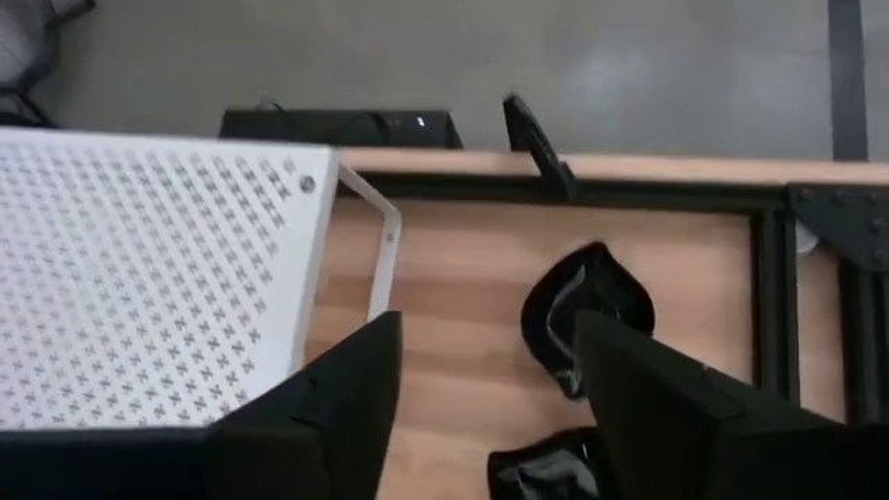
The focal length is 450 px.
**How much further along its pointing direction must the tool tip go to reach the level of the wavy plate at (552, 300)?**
194 millimeters or so.

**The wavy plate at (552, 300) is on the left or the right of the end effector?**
Should be right.

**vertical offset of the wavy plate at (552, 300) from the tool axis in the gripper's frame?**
It's 90 millimeters down in the gripper's frame.

